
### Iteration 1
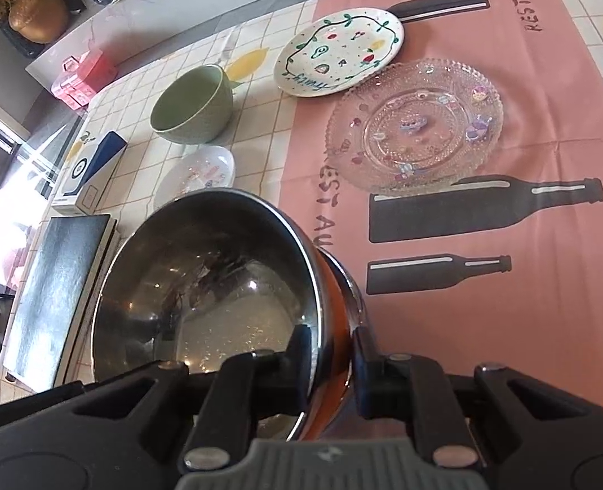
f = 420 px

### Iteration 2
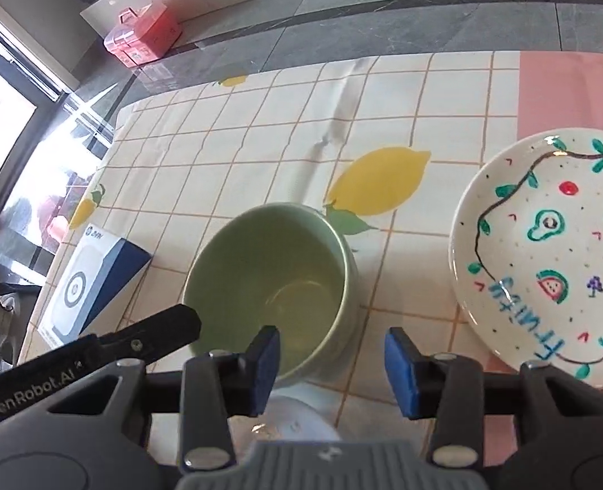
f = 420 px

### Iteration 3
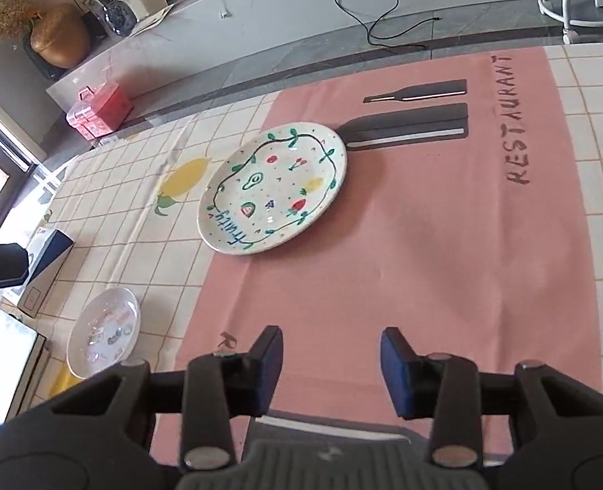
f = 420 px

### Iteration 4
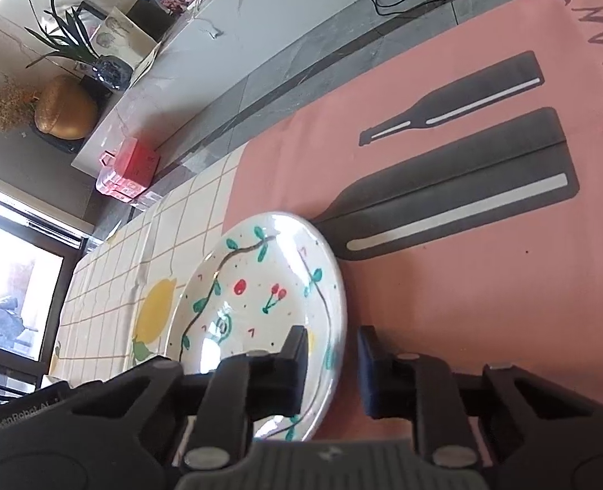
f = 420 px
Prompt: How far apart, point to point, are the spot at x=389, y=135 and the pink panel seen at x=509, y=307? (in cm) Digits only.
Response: 10.5

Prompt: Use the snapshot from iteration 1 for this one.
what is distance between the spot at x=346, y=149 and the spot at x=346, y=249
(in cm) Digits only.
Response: 9.1

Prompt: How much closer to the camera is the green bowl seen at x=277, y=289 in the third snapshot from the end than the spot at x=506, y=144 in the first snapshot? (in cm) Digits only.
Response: 3.9

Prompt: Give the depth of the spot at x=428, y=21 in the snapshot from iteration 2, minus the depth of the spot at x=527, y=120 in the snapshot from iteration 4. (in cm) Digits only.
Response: 73.9

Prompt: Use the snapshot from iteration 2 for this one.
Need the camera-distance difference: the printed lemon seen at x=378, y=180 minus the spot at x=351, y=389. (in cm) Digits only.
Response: 4.8

